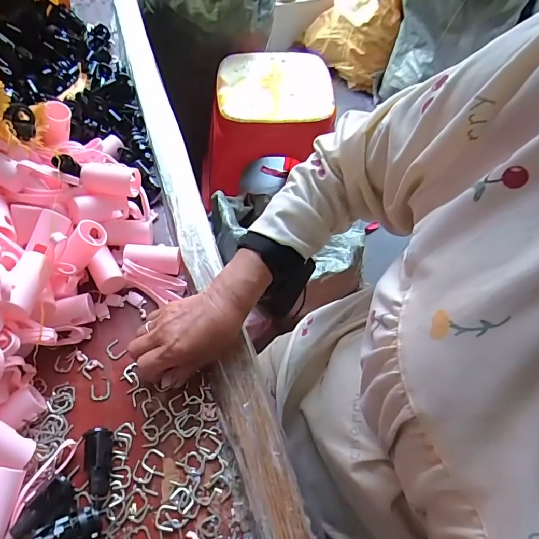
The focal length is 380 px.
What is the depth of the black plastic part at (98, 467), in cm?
34.1
